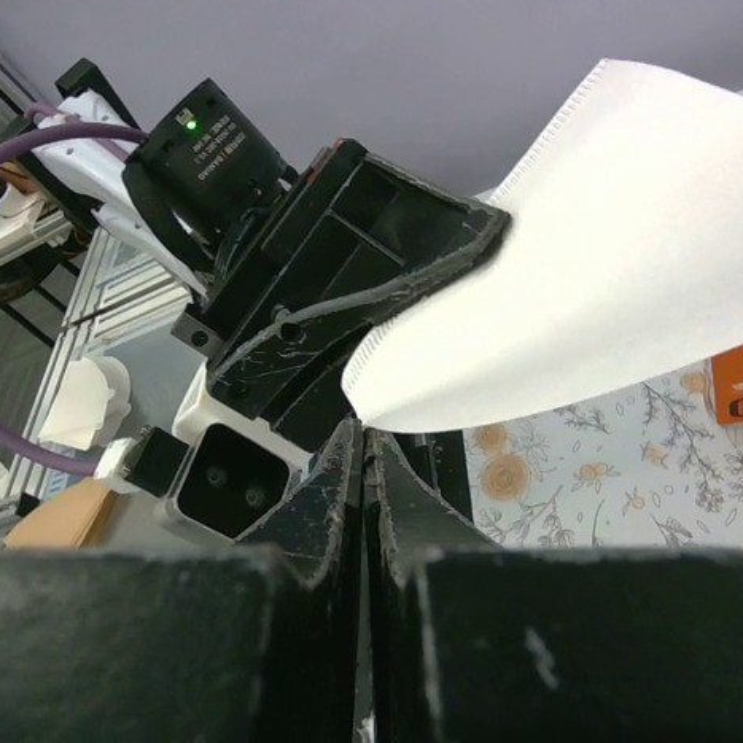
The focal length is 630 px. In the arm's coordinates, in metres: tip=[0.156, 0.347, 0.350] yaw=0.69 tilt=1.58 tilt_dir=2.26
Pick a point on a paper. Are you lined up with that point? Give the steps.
Paper: at (694, 218)
Spot straight below the gripper: (596, 703)
Offset right in the picture ≈ 0.082 m
Offset up in the picture ≈ 0.019 m
Picture right, in the arm's axes = (cos(yaw), sin(yaw)) = (cos(0.69), sin(0.69)) = (0.771, 0.637)
Picture up, in the arm's axes = (-sin(yaw), cos(yaw)) = (-0.637, 0.771)
Move = offset right · picture right + offset up · picture up = 0.082 · (0.771, 0.637) + 0.019 · (-0.637, 0.771) = (0.051, 0.067) m
Target = tip + move = (0.156, 0.347) + (0.051, 0.067) = (0.207, 0.414) m
Distance to move = √(0.051² + 0.067²) = 0.084 m
Lined up (within 0.02 m)? 0.084 ≥ 0.02, so no
